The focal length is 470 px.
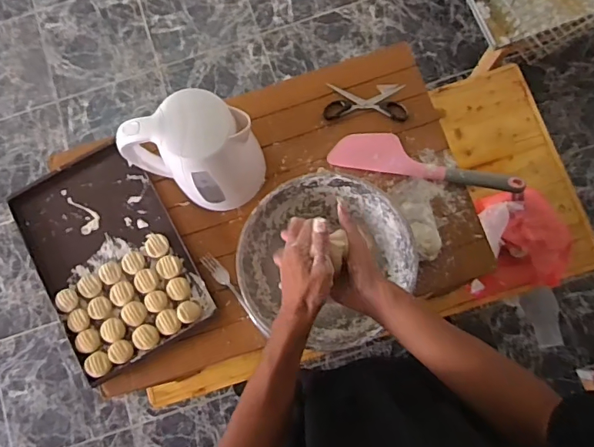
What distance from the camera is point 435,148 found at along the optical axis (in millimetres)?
827

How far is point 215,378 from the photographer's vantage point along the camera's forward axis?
1.213 m

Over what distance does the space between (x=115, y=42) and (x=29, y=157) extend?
1.761 ft

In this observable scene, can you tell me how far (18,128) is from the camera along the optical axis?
171.9 centimetres

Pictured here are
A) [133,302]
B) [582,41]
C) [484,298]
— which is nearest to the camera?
[133,302]

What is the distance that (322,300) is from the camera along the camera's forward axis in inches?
23.24

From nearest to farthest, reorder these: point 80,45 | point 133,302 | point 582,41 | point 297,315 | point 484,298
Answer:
point 297,315 < point 133,302 < point 484,298 < point 582,41 < point 80,45

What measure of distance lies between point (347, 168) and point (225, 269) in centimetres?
27.8

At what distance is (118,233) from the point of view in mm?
821

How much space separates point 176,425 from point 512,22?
1.550 m

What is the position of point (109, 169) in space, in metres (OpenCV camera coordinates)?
(-0.339, -0.097, 0.846)

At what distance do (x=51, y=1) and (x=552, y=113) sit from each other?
75.46 inches

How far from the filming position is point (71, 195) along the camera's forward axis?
83.4 cm

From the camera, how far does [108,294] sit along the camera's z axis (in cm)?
79.5

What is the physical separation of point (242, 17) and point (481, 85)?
92.0cm

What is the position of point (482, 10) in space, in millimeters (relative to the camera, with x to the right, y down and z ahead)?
(530, -606, 1334)

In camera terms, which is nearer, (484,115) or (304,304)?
(304,304)

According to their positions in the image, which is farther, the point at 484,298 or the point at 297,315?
the point at 484,298

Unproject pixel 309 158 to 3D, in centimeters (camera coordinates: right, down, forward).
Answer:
(2.3, -11.7, 84.3)

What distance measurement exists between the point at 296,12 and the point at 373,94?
3.412 feet

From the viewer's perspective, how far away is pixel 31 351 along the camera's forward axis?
1524 millimetres

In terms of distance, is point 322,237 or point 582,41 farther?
point 582,41

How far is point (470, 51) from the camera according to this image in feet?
5.459
